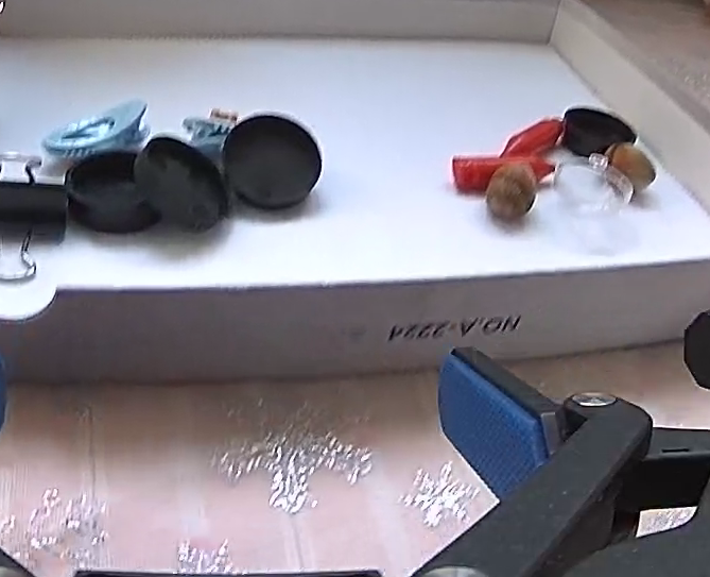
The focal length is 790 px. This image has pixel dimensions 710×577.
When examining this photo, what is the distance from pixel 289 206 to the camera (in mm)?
264

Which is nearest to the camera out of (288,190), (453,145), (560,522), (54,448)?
(560,522)

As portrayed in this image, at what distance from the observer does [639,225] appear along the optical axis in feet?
0.96

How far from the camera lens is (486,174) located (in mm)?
286

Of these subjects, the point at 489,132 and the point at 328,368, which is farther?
the point at 489,132

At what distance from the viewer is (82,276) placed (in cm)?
22.1

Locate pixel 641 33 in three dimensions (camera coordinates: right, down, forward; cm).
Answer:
(19.1, -15.7, 47.2)

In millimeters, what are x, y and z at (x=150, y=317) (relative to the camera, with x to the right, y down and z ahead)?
(-47, 7, 179)

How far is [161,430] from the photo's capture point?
7.39 inches

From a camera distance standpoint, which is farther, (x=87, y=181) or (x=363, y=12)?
(x=363, y=12)

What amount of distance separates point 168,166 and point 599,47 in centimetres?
24.3

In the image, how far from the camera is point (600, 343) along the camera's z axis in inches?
9.09

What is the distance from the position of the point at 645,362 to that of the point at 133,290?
0.15 metres

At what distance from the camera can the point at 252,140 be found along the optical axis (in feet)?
0.85

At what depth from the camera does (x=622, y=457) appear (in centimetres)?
8.9

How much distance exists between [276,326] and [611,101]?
0.25 metres

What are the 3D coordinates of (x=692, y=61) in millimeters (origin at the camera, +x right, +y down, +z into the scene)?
(217, -133, 454)

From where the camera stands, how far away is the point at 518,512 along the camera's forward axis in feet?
0.26

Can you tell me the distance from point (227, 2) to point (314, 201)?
0.14 meters

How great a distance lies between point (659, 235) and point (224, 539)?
202 millimetres

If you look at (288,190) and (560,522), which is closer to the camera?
(560,522)

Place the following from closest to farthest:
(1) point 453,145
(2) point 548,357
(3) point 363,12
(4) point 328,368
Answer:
(4) point 328,368, (2) point 548,357, (1) point 453,145, (3) point 363,12

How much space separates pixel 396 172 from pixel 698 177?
0.13 metres
